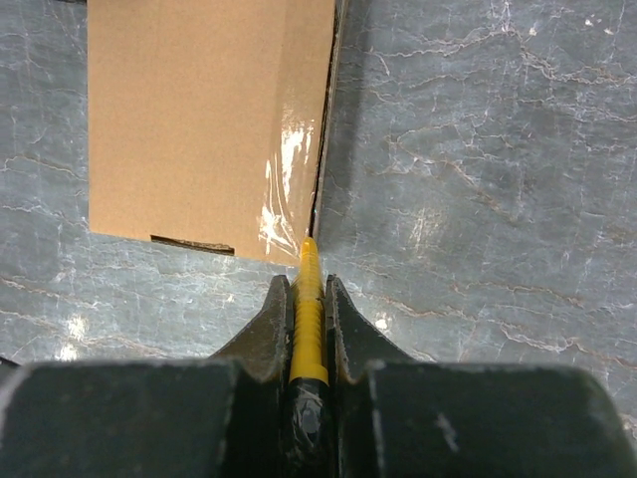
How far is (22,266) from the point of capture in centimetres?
27.5

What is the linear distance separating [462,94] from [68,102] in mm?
239

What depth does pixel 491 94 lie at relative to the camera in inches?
8.09

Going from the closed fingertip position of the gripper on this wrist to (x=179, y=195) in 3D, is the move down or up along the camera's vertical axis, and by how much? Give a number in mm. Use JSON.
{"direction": "up", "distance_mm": 42}

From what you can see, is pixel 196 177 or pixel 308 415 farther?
pixel 196 177

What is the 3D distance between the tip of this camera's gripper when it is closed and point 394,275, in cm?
9.8

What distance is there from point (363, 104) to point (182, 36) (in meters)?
0.100

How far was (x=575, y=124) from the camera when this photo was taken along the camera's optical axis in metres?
0.202

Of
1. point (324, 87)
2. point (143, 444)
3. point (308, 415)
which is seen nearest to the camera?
point (143, 444)

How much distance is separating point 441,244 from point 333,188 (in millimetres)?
71

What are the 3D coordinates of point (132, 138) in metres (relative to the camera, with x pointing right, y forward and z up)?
(-0.099, 0.208, 0.054)

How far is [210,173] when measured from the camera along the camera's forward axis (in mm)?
204

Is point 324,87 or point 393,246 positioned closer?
point 324,87

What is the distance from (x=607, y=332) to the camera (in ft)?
0.727

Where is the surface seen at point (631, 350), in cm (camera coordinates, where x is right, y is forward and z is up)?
(18.1, 22.2, -6.4)

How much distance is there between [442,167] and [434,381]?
0.200 meters

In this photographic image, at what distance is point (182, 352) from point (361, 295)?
0.132 metres

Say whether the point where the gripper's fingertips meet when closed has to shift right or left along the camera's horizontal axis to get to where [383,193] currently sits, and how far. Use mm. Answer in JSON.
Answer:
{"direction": "right", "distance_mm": 41}

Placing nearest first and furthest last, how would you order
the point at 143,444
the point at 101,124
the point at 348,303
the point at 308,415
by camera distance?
the point at 143,444, the point at 308,415, the point at 348,303, the point at 101,124

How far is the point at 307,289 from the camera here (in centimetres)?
13.4

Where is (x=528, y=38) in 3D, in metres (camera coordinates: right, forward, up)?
(0.108, 0.197, 0.103)

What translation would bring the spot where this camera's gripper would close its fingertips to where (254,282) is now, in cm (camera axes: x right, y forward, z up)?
(-3.8, 10.0, -0.9)

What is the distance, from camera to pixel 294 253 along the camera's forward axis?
20.5cm

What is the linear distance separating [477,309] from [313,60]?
0.546ft

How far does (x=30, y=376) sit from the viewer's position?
34mm

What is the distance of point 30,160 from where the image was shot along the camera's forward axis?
10.12 inches

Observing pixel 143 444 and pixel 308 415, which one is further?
pixel 308 415
